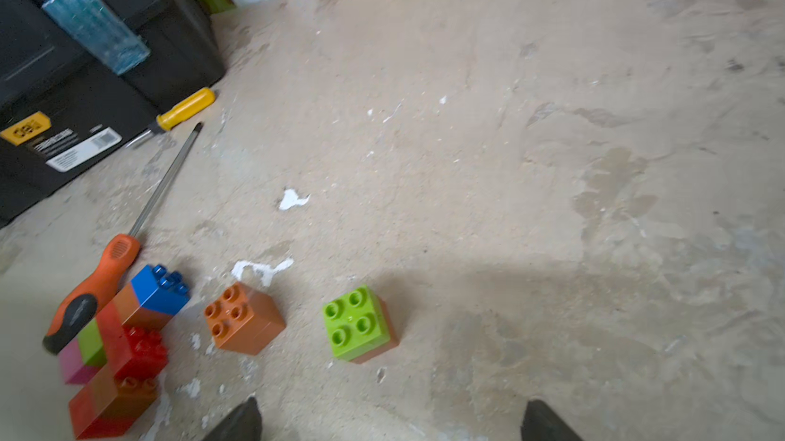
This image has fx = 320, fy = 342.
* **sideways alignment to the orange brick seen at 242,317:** Left: 9.8 centimetres
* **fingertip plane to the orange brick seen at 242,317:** 10.4 centimetres
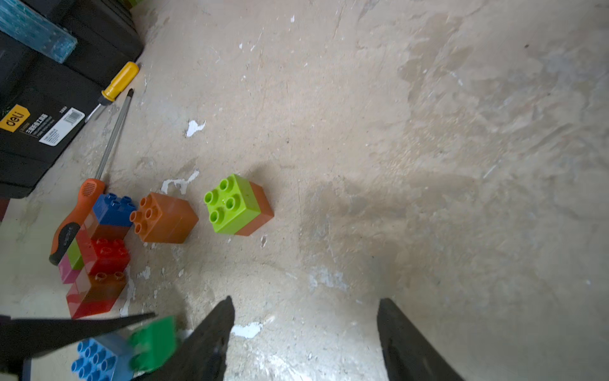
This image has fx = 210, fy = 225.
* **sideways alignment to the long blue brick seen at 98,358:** Left: 19.4 centimetres
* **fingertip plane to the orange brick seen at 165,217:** 9.8 centimetres
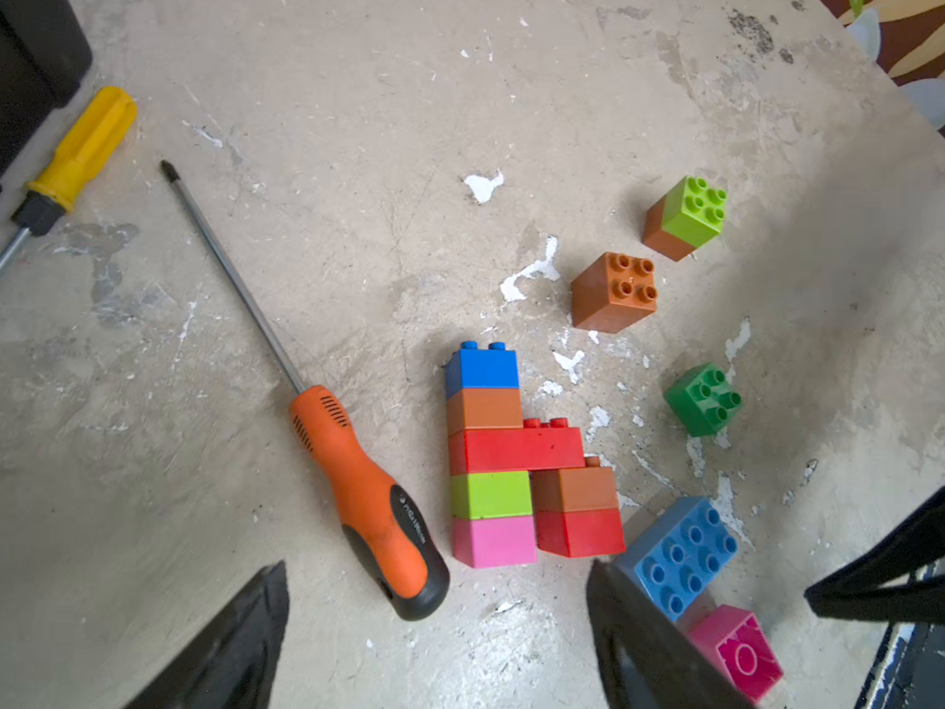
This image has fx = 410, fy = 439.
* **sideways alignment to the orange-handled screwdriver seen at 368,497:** Left: 3.3 centimetres
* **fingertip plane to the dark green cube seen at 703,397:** 15.2 centimetres
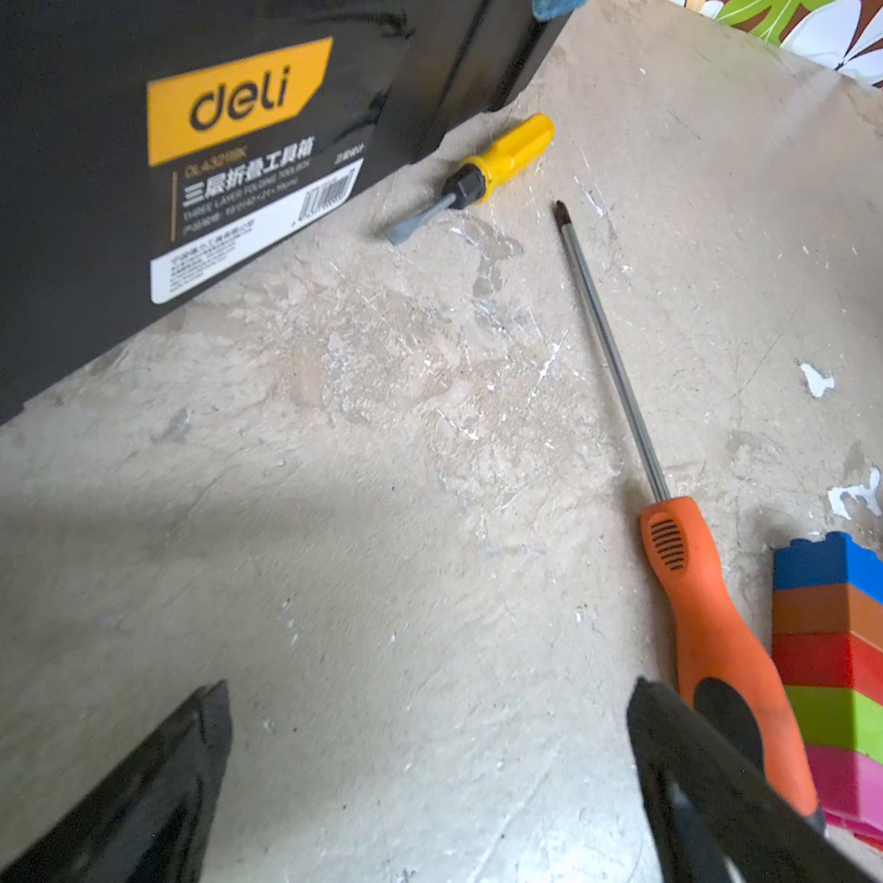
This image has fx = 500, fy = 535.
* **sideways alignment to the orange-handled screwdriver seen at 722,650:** Right: 9.8 centimetres
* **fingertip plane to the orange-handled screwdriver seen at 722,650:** 5.8 centimetres
